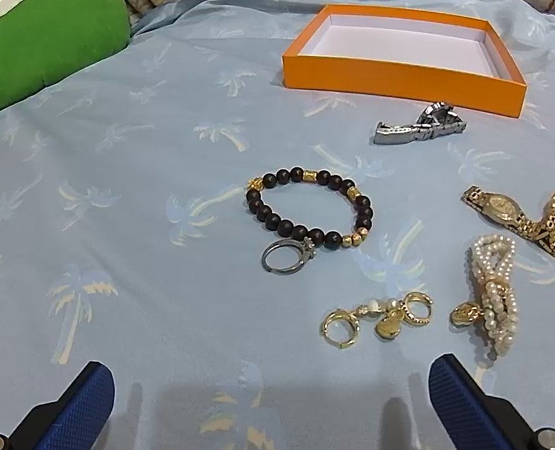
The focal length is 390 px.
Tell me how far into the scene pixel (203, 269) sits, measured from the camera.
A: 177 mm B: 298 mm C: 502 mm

A

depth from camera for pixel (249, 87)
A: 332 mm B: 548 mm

A

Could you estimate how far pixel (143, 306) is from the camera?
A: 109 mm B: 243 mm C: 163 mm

C

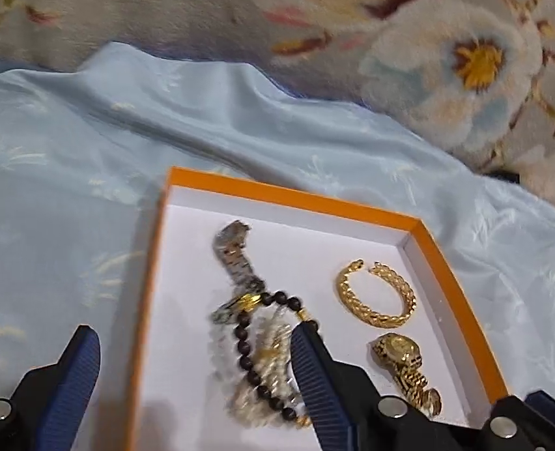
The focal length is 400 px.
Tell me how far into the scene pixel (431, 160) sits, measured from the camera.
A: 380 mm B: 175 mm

A

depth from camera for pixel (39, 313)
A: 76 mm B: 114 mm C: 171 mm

C

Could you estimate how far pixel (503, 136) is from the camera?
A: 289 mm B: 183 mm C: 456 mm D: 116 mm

C

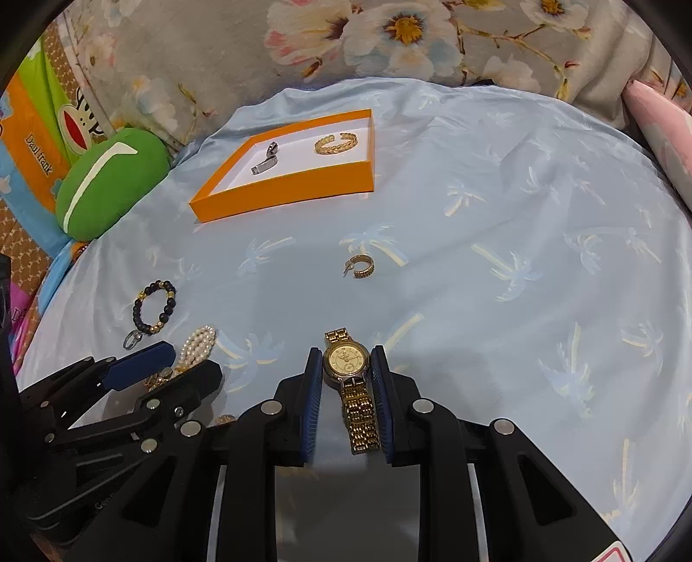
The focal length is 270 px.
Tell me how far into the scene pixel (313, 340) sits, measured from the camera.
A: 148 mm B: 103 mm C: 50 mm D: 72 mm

A

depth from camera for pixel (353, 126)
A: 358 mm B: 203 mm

A

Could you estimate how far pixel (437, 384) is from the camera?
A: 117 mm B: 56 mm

A

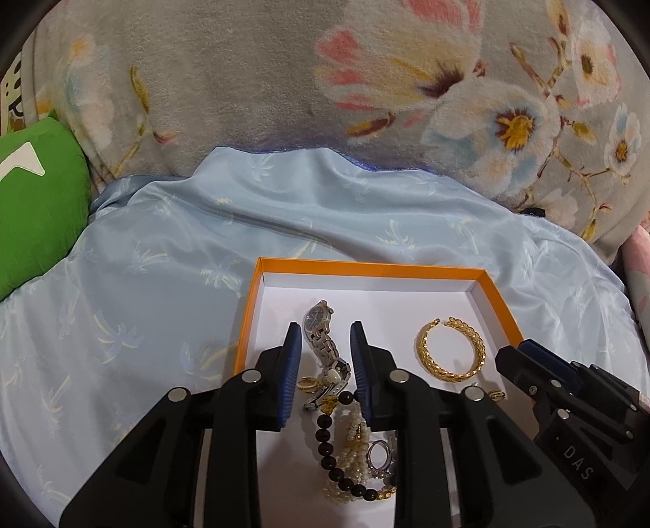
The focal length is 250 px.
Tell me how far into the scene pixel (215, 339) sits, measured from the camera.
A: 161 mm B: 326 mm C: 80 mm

A

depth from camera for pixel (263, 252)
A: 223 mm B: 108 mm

A

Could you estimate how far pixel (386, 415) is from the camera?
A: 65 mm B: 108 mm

A

